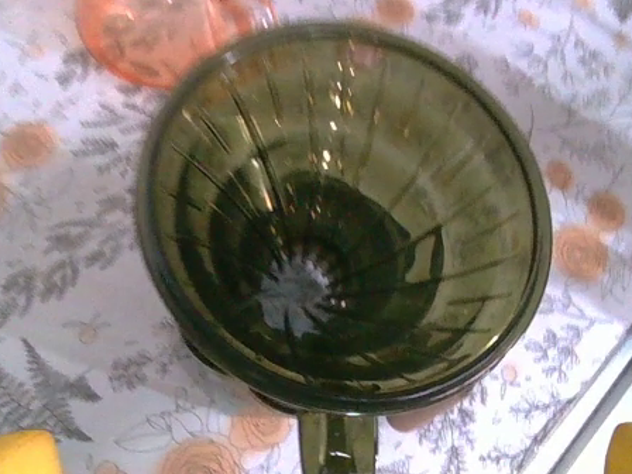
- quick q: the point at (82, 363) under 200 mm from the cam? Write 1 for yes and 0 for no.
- 0
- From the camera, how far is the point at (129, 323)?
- 282 mm
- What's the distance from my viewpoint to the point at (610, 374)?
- 318 mm
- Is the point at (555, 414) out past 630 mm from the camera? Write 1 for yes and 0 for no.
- 0
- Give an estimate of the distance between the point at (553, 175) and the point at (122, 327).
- 286 mm
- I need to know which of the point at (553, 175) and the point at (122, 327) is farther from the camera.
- The point at (553, 175)
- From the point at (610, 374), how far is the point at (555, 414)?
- 46 mm
